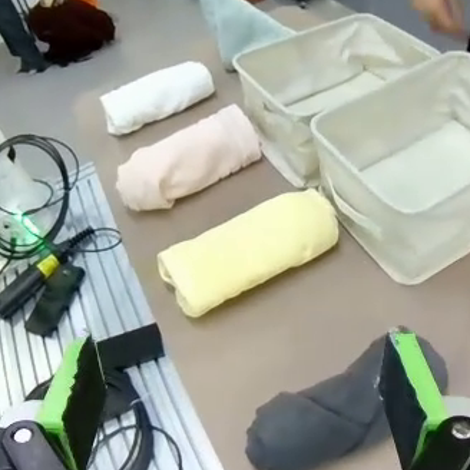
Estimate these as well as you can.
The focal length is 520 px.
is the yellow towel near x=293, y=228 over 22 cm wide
No.
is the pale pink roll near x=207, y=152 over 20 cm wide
No.
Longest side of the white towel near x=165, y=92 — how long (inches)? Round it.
Roughly 8 in at its longest.
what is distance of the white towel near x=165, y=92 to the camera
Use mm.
Its depth is about 964 mm.
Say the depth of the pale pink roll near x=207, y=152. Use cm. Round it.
79 cm, roughly.
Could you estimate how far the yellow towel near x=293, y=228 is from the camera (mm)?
The camera is 638 mm from the yellow towel near x=293, y=228.
